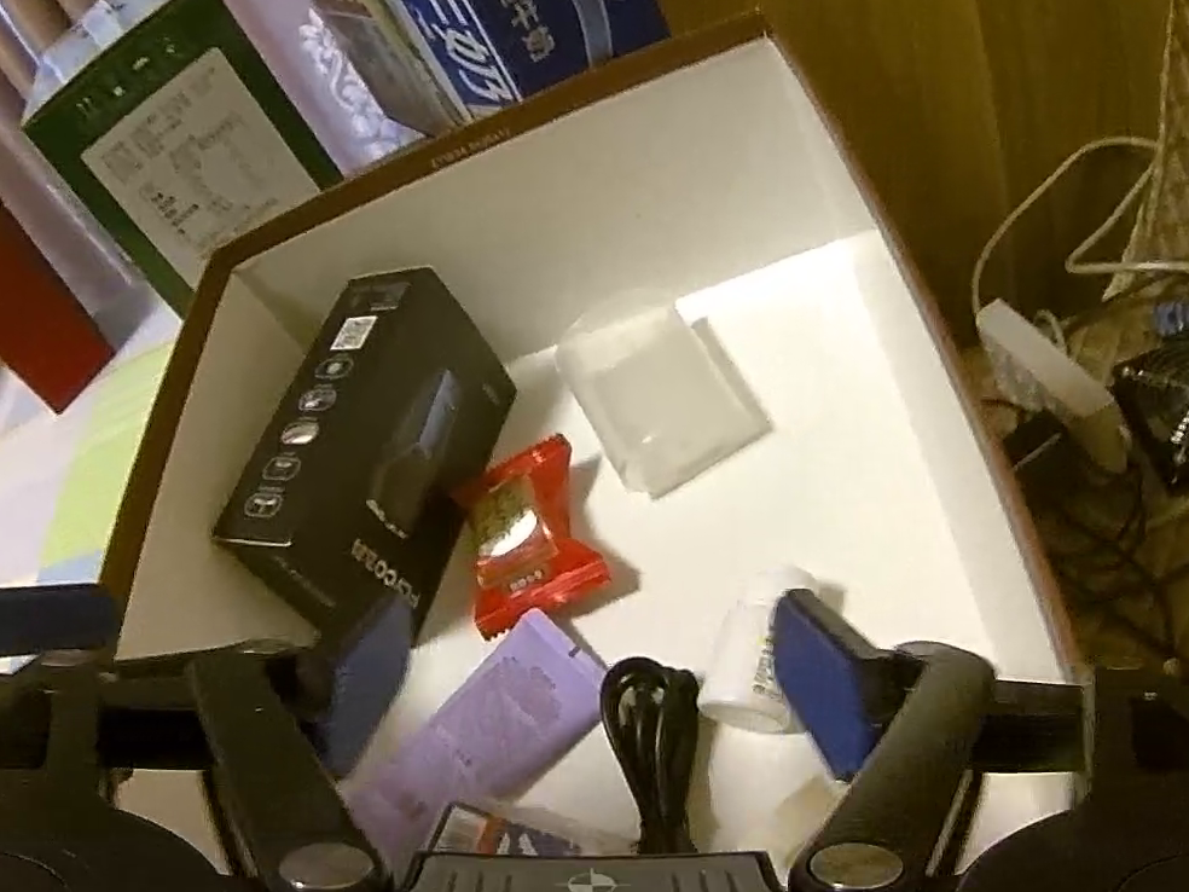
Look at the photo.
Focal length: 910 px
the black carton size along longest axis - 5.3 in
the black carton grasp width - 2.9 in
